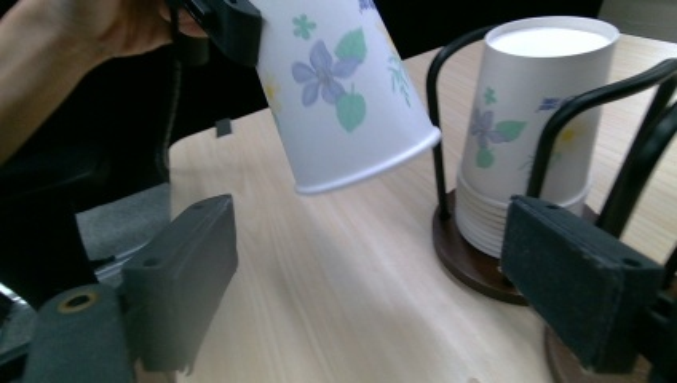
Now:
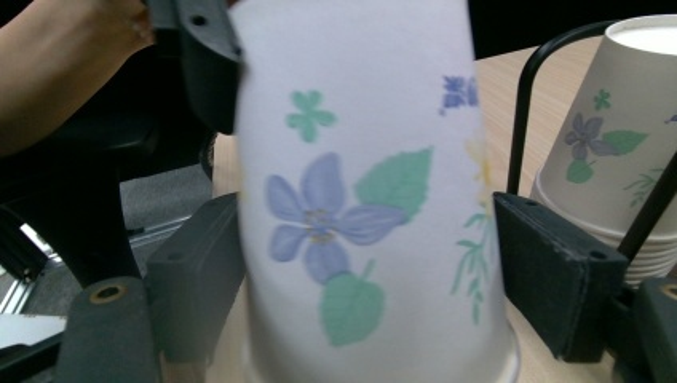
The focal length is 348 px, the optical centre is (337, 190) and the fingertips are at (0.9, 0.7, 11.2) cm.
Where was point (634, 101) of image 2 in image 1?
[512, 96]
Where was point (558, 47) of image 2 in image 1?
[454, 51]
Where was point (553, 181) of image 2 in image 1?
[468, 168]
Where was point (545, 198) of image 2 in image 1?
[465, 185]
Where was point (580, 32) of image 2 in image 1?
[471, 36]
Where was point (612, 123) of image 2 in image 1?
[500, 115]
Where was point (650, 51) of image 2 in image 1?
[517, 55]
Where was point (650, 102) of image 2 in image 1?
[523, 96]
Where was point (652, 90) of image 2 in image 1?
[522, 86]
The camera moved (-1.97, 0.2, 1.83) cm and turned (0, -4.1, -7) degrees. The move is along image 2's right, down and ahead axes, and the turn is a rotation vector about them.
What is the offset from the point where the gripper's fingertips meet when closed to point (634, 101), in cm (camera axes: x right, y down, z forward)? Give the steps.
Same point in image 1: (512, 96)
Lens distortion: small
Without the rotation = (512, 96) rotated by (0, 4.1, 7) degrees = (555, 117)
Shift in x = 555 - 634 = -79 px
Pixels from centre = 555 - 337 = 218 px
Depth = (focal length × move right - pixels from centre × move ahead) / shift = (348 × (-1.97) - 218 × 1.83) / (-79) = (-685.56 - 398.94) / (-79) = -1084.5 / (-79) = 13.7 cm
Right of the camera = (x - centre x) × depth / focal length = (634 - 337) × 13.7 / 348 = 11.7 cm
Down from the camera = (y - centre y) × depth / focal length = (101 - 190) × 13.7 / 348 = -3.5 cm
From the fingertips = (right, down, depth) - fingertips = (11.7, -3.5, 13.7) - (0.9, 0.7, 11.2) = (10.8, -4.2, 2.5) cm
Is that point where the fingertips would close? no
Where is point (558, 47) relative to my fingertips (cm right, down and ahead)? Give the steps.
Same point in image 1: (454, 51)
Lens distortion: small
Without the rotation = (454, 51) rotated by (0, 4.1, 7) degrees = (499, 64)
Shift in x = 499 - 558 = -59 px
Pixels from centre = 499 - 337 = 162 px
Depth = (focal length × move right - pixels from centre × move ahead) / shift = (348 × (-1.97) - 162 × 1.83) / (-59) = (-685.56 - 296.46) / (-59) = -982.02 / (-59) = 16.6 cm
Right of the camera = (x - centre x) × depth / focal length = (558 - 337) × 16.6 / 348 = 10.5 cm
Down from the camera = (y - centre y) × depth / focal length = (47 - 190) × 16.6 / 348 = -6.8 cm
From the fingertips = (right, down, depth) - fingertips = (10.5, -6.8, 16.6) - (0.9, 0.7, 11.2) = (9.6, -7.5, 5.4) cm
Is that point where the fingertips would close? no
